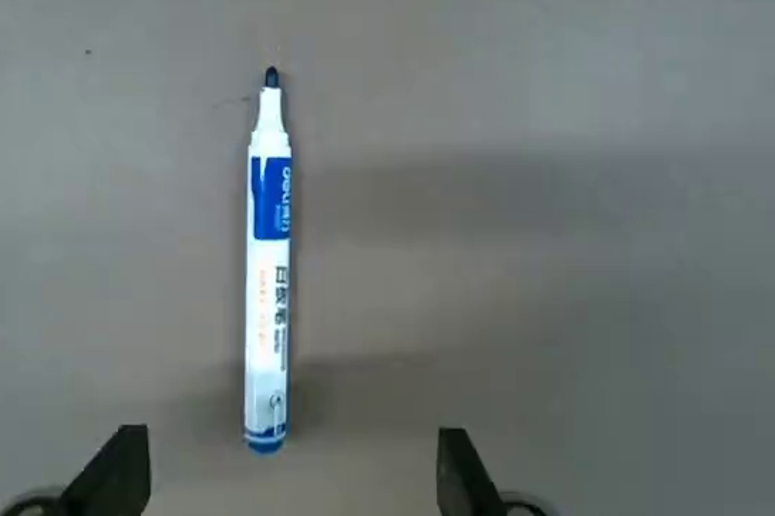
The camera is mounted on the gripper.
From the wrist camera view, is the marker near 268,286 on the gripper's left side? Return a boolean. true
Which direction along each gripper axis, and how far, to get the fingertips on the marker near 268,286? 1.3 cm to the left; 3.7 cm up; 4.3 cm forward
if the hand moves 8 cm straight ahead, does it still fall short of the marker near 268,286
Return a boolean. false
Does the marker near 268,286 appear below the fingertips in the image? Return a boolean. false
